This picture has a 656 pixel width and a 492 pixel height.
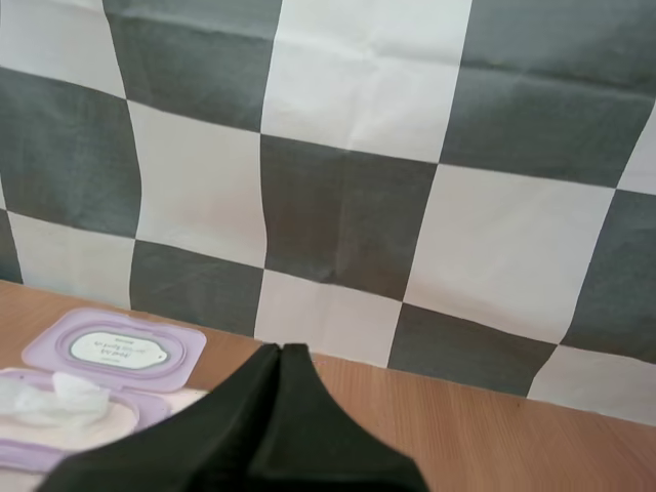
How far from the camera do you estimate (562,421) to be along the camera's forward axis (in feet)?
1.317

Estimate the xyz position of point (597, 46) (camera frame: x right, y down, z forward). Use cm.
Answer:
(20.2, -15.5, 29.8)

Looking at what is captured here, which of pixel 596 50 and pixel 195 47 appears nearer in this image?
pixel 596 50

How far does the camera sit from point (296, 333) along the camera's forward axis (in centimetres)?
44.7

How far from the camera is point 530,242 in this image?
35.5cm

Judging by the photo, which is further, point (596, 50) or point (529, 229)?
point (529, 229)

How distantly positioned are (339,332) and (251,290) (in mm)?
108

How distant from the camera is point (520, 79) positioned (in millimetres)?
310

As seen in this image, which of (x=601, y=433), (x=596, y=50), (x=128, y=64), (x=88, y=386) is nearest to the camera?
(x=88, y=386)

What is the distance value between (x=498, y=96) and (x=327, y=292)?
0.244 m

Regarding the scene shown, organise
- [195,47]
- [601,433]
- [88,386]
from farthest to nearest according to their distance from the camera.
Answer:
[601,433] → [195,47] → [88,386]

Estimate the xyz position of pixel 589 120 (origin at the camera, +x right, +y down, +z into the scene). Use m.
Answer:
(0.208, -0.104, 0.315)

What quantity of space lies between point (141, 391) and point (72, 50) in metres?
0.334

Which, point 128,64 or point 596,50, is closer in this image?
point 596,50

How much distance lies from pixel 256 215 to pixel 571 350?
33.9cm

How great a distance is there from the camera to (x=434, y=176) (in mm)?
341

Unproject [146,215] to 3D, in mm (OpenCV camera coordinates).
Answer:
(-205, -38, 439)

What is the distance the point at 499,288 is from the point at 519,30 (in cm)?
21.9

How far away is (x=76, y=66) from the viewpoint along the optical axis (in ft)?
1.261

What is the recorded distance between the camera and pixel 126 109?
0.393 m

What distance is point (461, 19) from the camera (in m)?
0.309

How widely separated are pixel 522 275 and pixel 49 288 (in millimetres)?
533

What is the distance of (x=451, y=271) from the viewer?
14.82 inches
